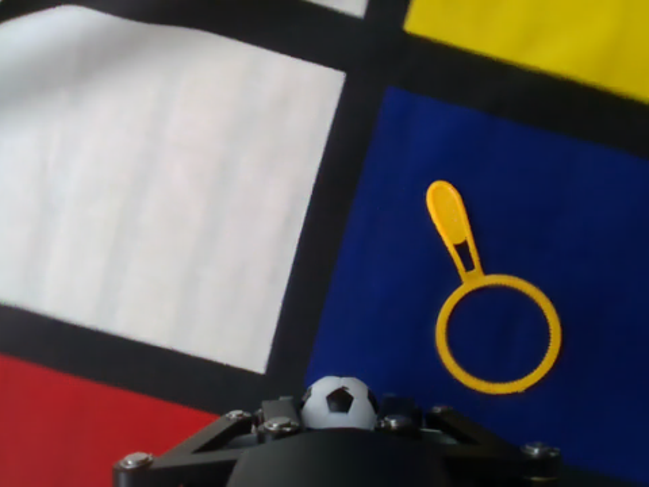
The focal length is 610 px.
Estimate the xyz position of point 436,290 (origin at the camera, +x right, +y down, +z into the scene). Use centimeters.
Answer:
(5.6, 2.4, 30.6)

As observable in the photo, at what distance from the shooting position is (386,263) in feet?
1.01

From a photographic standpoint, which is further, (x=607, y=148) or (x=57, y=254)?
(x=57, y=254)

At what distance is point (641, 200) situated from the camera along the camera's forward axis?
0.29 m

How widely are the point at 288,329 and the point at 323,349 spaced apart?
0.02 m

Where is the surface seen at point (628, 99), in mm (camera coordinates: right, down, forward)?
(146, -69, 288)

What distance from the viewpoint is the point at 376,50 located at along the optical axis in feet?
0.97

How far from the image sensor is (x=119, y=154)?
31.3 cm

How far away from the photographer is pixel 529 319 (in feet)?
0.99

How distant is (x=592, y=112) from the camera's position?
11.43 inches

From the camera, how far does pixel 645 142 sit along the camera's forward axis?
28.9cm

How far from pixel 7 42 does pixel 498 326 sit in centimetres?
28.2

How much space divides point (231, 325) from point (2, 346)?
0.12 meters

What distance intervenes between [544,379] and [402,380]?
0.07 meters

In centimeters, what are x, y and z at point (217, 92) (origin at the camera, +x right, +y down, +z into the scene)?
(-5.3, -7.5, 30.6)

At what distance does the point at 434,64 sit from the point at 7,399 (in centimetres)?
28.0

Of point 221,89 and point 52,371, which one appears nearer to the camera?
point 221,89

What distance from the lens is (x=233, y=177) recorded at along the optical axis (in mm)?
309

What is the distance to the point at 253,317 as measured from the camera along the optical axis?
0.32 metres

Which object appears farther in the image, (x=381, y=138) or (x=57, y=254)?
(x=57, y=254)

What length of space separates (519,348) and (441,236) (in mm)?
69
